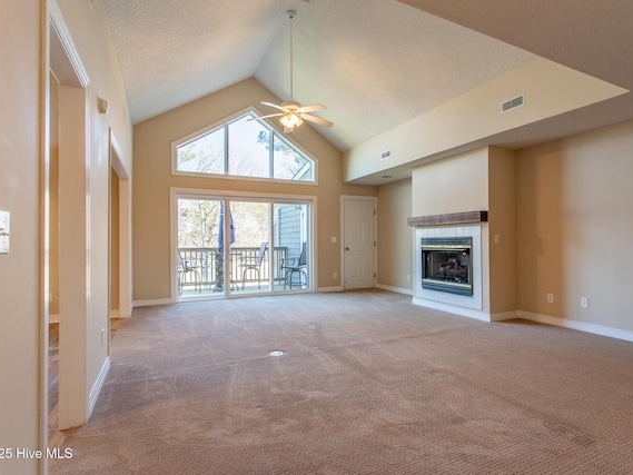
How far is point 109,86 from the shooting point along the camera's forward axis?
127 inches

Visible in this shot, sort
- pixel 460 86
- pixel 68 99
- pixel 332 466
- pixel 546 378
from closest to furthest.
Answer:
pixel 332 466 < pixel 68 99 < pixel 546 378 < pixel 460 86

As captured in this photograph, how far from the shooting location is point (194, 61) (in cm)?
477

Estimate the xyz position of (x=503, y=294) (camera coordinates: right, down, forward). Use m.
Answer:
(2.64, 0.80, 4.83)

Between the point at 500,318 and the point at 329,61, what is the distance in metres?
4.55

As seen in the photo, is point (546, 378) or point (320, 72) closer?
point (546, 378)

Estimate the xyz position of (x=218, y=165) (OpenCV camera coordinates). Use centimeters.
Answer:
(-185, -137, 667)

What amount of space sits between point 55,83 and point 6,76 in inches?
121

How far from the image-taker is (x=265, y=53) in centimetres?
598

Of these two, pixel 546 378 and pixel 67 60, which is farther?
pixel 546 378

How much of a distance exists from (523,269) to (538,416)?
10.6 ft

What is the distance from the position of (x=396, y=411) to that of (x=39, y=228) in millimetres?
2162

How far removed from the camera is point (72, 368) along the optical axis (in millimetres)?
2185

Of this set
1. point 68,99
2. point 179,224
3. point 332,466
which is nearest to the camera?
point 332,466

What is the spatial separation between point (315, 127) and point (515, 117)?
4.24 m

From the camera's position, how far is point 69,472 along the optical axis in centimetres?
174

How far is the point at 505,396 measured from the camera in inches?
95.8

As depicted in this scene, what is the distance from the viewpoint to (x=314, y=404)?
7.84 feet

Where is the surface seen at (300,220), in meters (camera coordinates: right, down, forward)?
(-0.33, -0.36, 7.51)

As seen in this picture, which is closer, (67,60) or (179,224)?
(67,60)

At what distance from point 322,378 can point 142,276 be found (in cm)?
441

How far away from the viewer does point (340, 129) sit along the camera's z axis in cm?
692

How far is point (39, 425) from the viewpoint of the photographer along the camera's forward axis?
4.44ft
